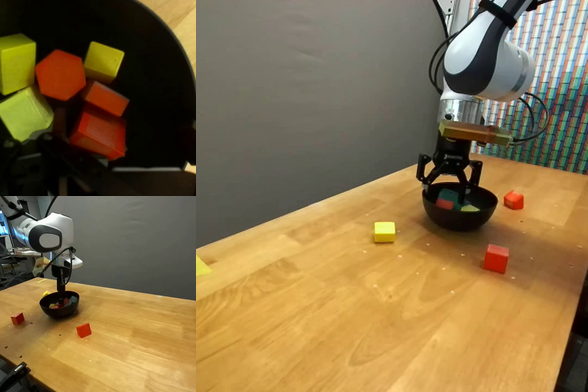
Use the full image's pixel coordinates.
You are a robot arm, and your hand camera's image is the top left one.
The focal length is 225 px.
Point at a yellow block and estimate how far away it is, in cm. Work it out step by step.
Position in the image: (12, 65)
Edges: (10, 35), (15, 91)
Apparent span = √((15 - 10)² + (91 - 35)²) = 56 px
Real span ≈ 3.9 cm
Distance from the camera = focal length · real span / apparent span = 225 · 3.9 / 56 = 15.7 cm
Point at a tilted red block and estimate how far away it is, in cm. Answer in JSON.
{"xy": [101, 134], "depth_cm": 16.8}
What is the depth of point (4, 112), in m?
0.165
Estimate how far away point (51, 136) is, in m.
0.118
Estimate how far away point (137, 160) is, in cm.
19.1
